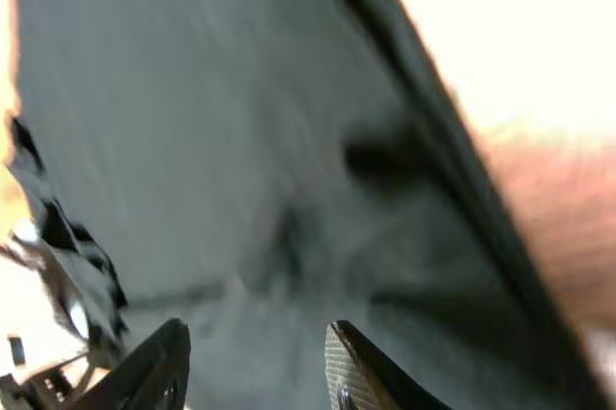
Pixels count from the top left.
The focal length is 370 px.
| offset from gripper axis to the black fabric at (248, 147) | left 3 mm / up 35 mm |
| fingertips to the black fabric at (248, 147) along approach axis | 54 mm |
